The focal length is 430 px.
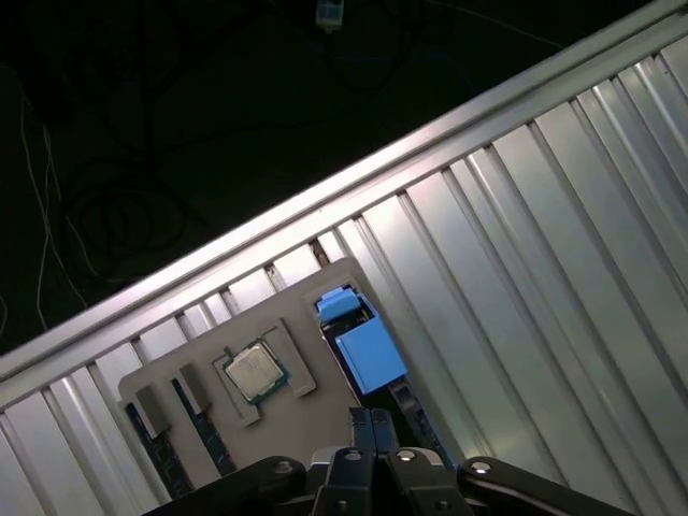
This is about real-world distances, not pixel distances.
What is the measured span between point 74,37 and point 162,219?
56.2cm

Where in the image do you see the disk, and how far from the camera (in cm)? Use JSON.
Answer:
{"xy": [363, 346], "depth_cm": 17.4}

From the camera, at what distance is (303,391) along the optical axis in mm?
312

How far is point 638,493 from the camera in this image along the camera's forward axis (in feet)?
1.08

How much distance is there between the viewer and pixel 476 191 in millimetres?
338

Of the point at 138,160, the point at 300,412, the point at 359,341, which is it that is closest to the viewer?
the point at 359,341

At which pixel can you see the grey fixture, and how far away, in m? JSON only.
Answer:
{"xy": [162, 377], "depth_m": 0.321}

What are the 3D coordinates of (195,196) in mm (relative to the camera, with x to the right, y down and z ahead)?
(-400, -182, 1140)

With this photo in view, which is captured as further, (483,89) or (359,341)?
(483,89)

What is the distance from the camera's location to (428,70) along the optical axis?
3.814ft

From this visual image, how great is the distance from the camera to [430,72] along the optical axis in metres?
1.16

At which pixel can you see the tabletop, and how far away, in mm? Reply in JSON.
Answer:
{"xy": [539, 238], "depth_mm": 337}

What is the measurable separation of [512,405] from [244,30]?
117.8cm

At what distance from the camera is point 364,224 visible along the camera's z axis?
33.8cm

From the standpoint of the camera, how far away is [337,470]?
0.10m

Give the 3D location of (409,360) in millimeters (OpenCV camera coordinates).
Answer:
(51, 75, 331)

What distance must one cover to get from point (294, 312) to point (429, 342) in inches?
4.27

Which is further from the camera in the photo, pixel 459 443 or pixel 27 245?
pixel 27 245

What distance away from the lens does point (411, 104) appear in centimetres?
115.7

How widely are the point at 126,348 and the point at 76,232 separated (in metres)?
1.00
